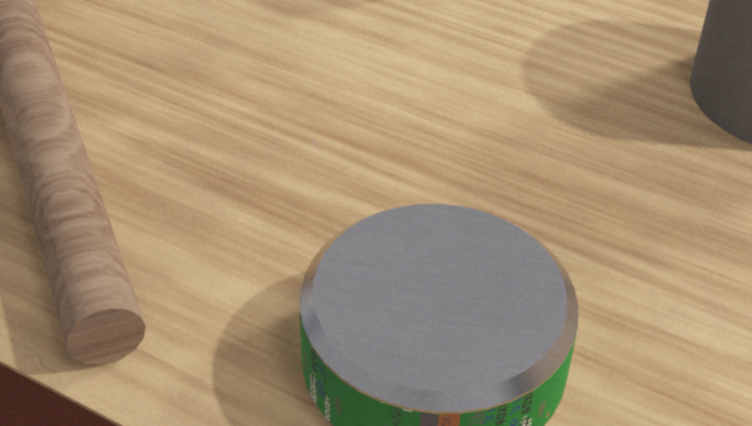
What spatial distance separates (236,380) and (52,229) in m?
0.080

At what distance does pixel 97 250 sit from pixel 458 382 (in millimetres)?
128

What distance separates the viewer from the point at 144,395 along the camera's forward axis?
1.210 ft

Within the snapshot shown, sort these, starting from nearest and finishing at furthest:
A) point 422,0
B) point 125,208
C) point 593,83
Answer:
point 125,208 → point 593,83 → point 422,0

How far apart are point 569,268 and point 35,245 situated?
189 mm

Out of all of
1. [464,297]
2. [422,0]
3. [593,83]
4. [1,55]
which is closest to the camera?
[464,297]

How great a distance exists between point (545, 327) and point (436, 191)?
107 mm

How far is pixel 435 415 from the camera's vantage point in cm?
32.9

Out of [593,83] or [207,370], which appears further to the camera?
[593,83]

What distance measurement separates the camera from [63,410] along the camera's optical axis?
1.181 meters

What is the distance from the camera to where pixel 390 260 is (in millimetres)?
365

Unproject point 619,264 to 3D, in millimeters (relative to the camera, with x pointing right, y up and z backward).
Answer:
(86, -18, -415)

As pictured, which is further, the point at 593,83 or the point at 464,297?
the point at 593,83

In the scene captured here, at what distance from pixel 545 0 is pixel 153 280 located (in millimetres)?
236

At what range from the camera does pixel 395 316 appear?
13.71 inches

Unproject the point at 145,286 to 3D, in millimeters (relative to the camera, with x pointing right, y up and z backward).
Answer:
(-79, -25, -403)

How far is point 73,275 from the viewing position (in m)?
0.372

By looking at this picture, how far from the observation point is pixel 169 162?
1.475ft

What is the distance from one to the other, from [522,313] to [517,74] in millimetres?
171

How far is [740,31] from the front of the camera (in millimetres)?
443

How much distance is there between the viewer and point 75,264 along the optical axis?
0.375 meters

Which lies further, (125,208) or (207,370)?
(125,208)

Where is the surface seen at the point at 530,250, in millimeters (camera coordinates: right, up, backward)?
(49, -12, -369)
